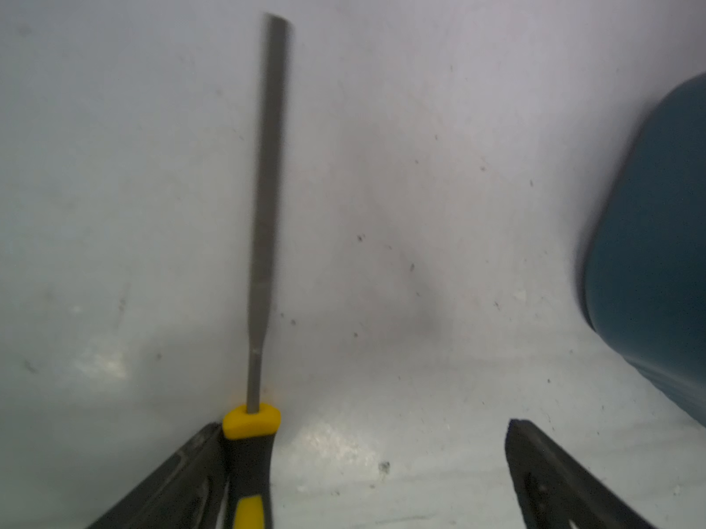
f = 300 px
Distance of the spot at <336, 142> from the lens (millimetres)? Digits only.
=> 99
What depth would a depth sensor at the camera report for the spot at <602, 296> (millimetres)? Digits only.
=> 138
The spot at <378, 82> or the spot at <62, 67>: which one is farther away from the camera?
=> spot at <378, 82>
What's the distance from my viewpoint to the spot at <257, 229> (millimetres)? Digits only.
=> 93
